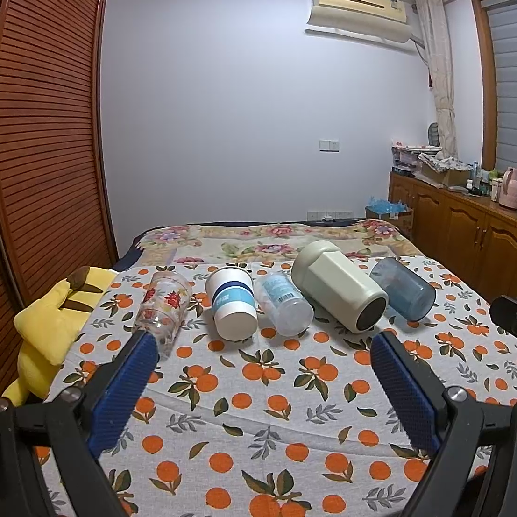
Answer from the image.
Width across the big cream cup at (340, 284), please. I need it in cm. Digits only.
7.5
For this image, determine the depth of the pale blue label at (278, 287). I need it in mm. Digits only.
377
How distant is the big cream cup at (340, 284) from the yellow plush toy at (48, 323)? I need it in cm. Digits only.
55.5
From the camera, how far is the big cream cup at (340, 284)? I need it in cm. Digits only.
36.6
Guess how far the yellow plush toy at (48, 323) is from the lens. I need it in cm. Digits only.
44.9
